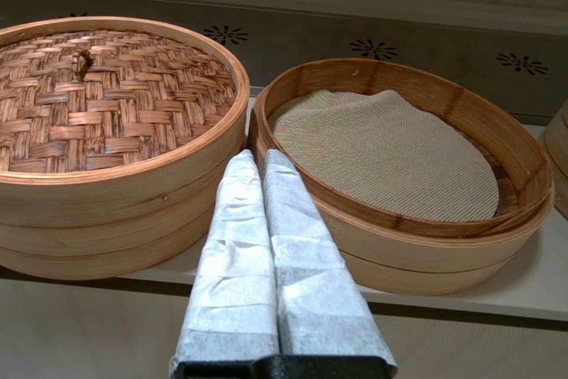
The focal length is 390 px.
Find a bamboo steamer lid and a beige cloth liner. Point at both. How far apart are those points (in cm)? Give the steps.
Bamboo steamer lid: pixel (79, 101), depth ≈ 29.8 cm
Beige cloth liner: pixel (379, 155), depth ≈ 39.1 cm
Difference across the image ≈ 27.2 cm
Depth difference = 39.1 - 29.8 = 9.3 cm
Distance = sqrt(difference across the image^2 + depth difference^2) = sqrt(27.2^2 + 9.3^2) = 28.7 cm
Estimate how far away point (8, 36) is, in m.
0.394
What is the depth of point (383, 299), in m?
0.316
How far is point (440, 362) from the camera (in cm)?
38.3
